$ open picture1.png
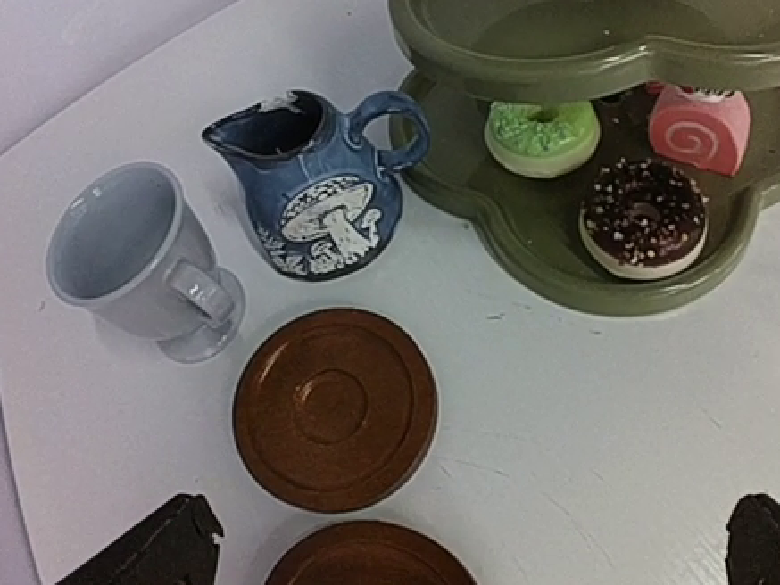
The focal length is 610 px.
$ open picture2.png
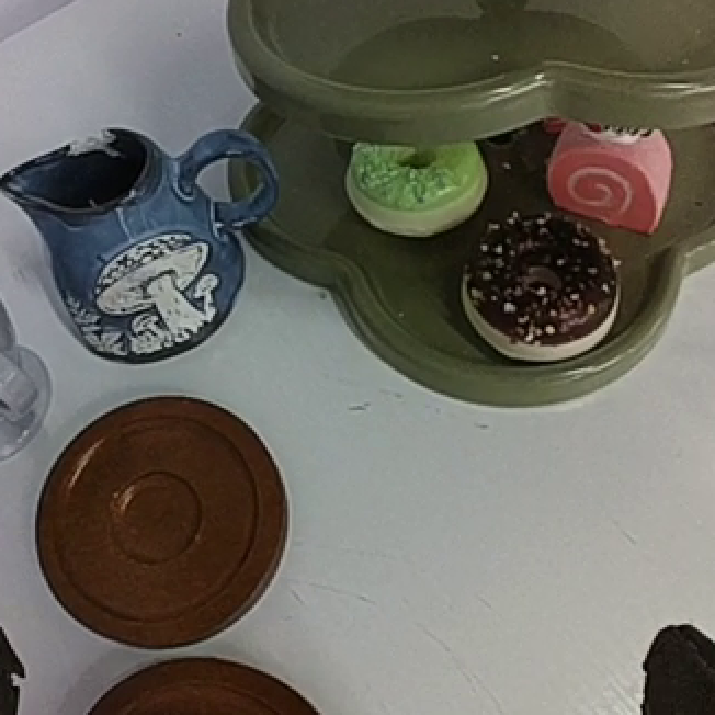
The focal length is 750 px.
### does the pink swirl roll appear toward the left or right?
right

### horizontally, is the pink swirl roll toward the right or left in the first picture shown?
right

